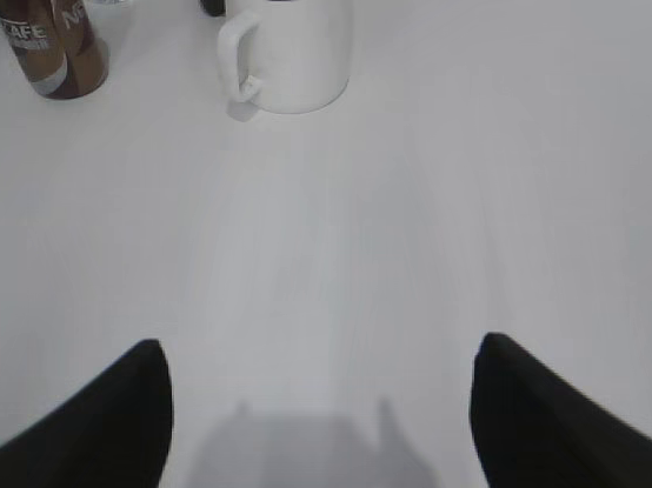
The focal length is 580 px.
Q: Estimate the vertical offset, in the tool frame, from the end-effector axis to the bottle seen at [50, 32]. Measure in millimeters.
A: up 52
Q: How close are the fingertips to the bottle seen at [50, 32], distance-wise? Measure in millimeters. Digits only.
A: 368
